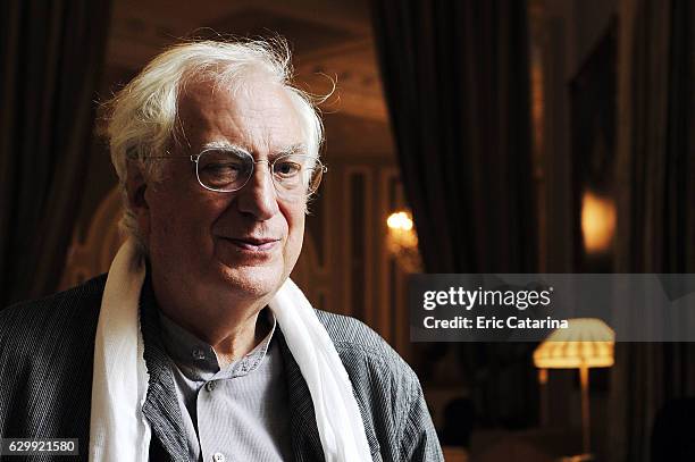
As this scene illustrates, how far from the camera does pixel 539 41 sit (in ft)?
19.1

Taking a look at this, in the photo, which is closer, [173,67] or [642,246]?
[173,67]

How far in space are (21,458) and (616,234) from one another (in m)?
2.92

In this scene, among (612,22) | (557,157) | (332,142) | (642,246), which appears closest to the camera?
(642,246)

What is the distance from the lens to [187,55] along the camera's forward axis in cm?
129

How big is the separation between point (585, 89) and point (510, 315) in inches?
67.9

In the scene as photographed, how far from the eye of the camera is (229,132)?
1.24 meters

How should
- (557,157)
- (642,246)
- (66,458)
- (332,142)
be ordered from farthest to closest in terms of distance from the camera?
(332,142)
(557,157)
(642,246)
(66,458)

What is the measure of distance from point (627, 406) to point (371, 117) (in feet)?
16.6

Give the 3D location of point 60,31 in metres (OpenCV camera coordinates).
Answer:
(-1.21, -0.84, 3.99)

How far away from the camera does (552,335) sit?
12.9 feet

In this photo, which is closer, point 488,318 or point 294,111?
point 294,111

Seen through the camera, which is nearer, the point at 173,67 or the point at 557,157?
the point at 173,67

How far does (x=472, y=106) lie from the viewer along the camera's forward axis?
4406mm

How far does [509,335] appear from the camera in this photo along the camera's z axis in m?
4.01

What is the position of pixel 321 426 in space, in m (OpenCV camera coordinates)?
(-0.03, 0.27, 1.29)

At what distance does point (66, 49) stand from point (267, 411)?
10.0 ft

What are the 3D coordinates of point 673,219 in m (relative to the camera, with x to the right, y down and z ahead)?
(1.12, -0.04, 3.25)

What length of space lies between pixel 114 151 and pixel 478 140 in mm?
3257

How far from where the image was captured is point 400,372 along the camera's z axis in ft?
4.62

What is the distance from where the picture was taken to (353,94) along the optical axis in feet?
25.2

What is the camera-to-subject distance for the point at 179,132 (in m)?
1.26

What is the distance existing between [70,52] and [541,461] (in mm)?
2704
